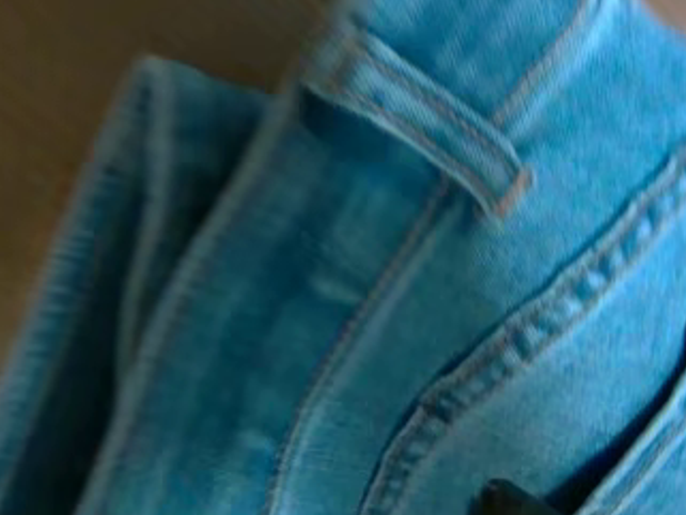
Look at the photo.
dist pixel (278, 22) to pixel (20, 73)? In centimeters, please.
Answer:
Around 6.6cm, point to point.
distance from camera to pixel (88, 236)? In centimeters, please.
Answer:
14.7cm, roughly.
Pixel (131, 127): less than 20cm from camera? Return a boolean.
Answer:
true
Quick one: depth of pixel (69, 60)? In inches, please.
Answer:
Maybe 6.0in.
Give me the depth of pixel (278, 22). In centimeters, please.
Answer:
Somewhere near 17.9cm.
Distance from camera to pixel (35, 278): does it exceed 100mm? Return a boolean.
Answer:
true
